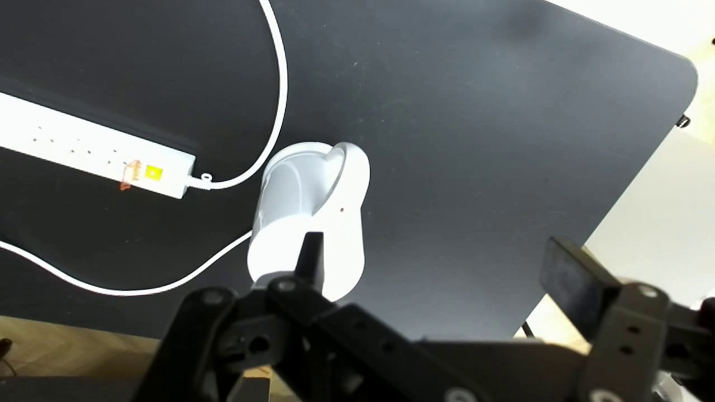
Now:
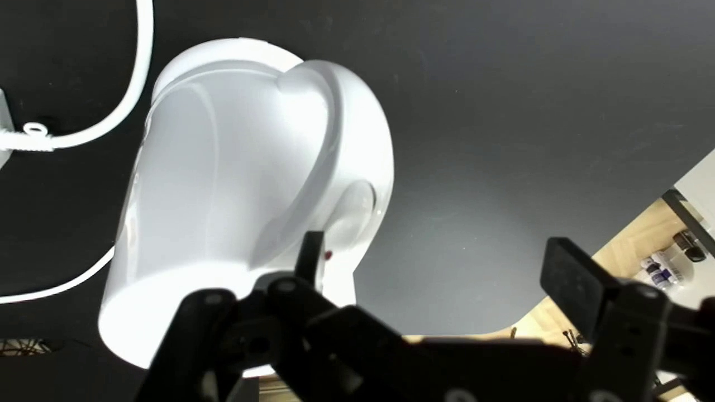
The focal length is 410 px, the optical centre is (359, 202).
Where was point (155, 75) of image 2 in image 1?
[271, 156]
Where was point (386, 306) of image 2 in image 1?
hidden
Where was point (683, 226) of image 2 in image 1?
hidden
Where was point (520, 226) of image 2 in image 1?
[474, 278]
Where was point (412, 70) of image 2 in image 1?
[402, 165]
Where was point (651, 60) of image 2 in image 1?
[534, 172]
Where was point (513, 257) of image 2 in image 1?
[472, 305]
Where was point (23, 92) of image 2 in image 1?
[204, 159]
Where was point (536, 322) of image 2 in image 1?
out of view
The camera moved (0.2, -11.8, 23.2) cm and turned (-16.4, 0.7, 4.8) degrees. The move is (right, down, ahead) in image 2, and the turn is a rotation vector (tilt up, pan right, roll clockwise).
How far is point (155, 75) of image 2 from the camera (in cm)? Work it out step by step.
Match in image 1: (271, 156)
Lens distortion: small
With the camera's turn undone = (271, 156) rotated by (16.4, -0.7, -4.8) degrees = (250, 38)
Parallax in x = 250 - 155 = 95 px
Pixels from centre = 250 - 359 = -109 px
Depth = (focal length · move right - pixels from centre · move ahead) / parallax = (410 · 0.2 - (-109) · 23.2) / 95 = (82 - (-2528.8)) / 95 = 2610.8 / 95 = 27.5 cm
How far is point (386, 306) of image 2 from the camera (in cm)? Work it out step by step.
Match in image 1: hidden, so can't triangulate
Estimated depth ≈ 57.8 cm
